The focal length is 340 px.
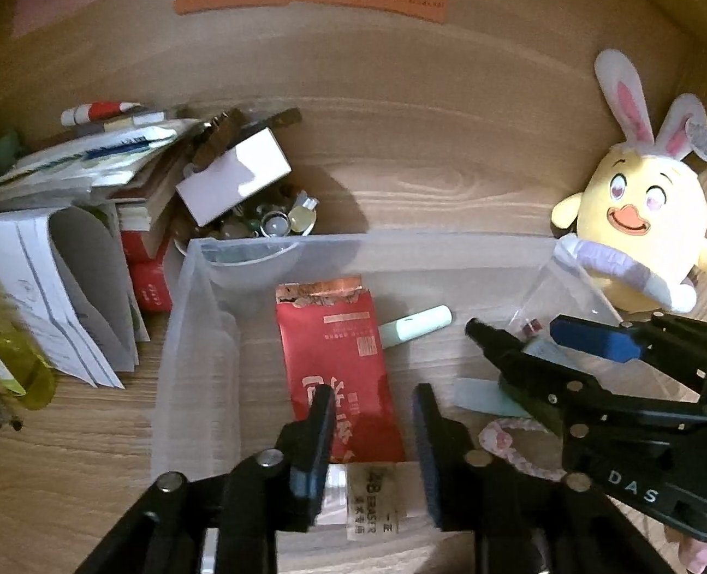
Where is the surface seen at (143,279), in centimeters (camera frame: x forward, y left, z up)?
(19.7, 14.3, 0.8)

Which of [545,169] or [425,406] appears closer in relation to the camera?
[425,406]

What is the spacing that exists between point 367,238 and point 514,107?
0.692 feet

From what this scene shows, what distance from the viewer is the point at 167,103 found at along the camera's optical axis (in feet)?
0.694

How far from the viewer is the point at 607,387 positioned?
16.7 centimetres

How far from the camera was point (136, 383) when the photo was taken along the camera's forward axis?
0.615 ft

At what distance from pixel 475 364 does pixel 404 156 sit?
0.189m

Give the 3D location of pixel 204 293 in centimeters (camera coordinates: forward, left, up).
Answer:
(17.9, 8.5, -0.3)

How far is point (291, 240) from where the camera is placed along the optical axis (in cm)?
18.7

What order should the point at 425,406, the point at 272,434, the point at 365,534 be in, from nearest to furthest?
the point at 425,406 → the point at 365,534 → the point at 272,434

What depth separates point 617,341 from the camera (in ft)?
0.444

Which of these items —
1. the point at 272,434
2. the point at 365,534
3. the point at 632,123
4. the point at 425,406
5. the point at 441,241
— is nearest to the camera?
the point at 425,406

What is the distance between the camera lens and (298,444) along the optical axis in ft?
0.276

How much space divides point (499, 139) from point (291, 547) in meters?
0.360

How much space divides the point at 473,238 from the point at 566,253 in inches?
3.19

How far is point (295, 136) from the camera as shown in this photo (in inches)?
10.14

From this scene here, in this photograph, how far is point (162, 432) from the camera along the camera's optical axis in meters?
0.096

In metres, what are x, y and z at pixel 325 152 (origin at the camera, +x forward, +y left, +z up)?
(0.272, 0.025, 0.116)

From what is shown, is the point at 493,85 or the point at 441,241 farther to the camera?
the point at 493,85

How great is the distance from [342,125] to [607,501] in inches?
11.31

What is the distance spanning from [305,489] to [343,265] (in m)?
0.151

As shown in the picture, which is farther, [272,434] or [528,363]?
[272,434]

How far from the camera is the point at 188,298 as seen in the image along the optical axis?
0.482 ft
